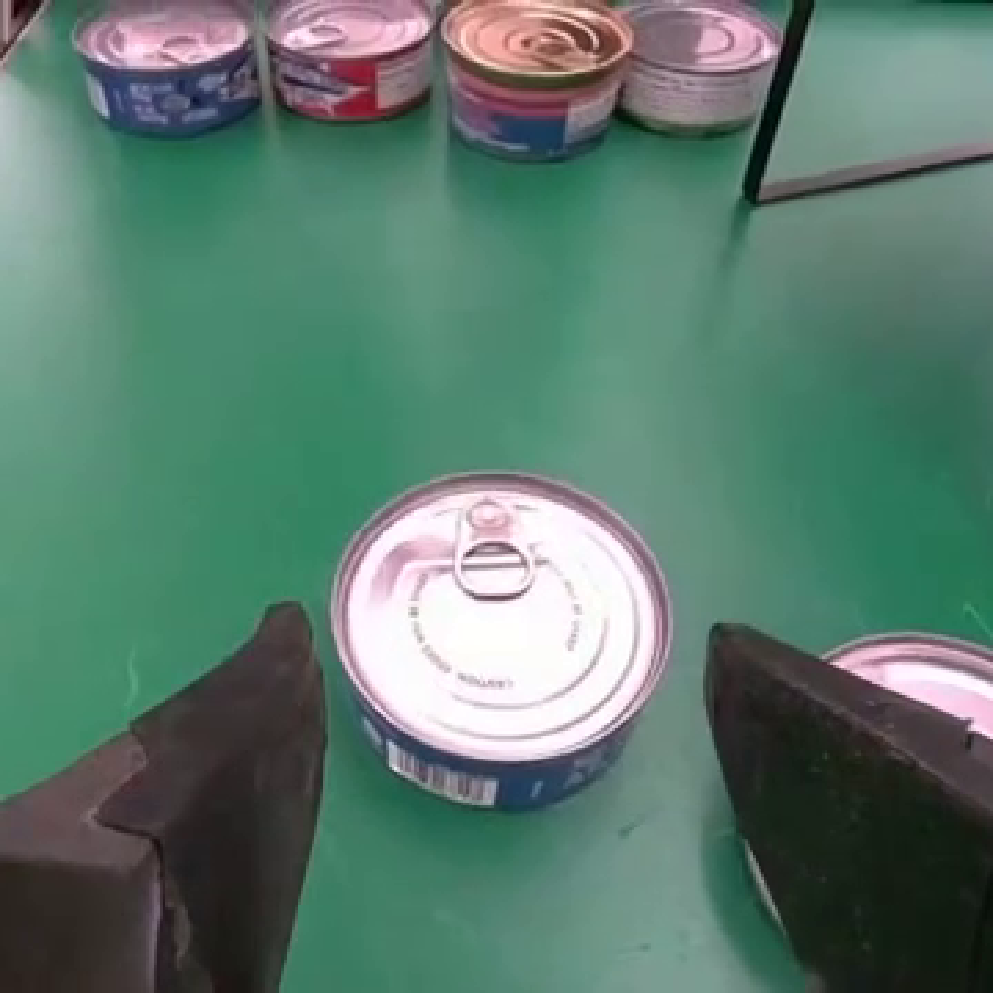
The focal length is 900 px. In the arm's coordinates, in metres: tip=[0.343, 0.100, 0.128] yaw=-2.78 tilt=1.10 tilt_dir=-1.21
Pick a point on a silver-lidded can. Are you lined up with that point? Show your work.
Silver-lidded can: at (497, 633)
Going straight down, the gripper lands at: (489, 961)
Gap right in the picture ~ 0.003 m
Gap up in the picture ~ 0.068 m
Picture right, in the arm's axes = (cos(yaw), sin(yaw)) = (cos(-2.78), sin(-2.78)) = (-0.935, -0.354)
Picture up, in the arm's axes = (-sin(yaw), cos(yaw)) = (0.354, -0.935)
Move = gap right * picture right + gap up * picture up = 0.003 * (-0.935, -0.354) + 0.068 * (0.354, -0.935) = (0.021, -0.065) m
Goal = tip + move = (0.343, 0.100) + (0.021, -0.065) = (0.364, 0.035) m
Distance to move = sqrt(0.021**2 + (-0.065)**2) = 0.068 m
Lined up (within 0.02 m)? 0.068 >= 0.02, so no
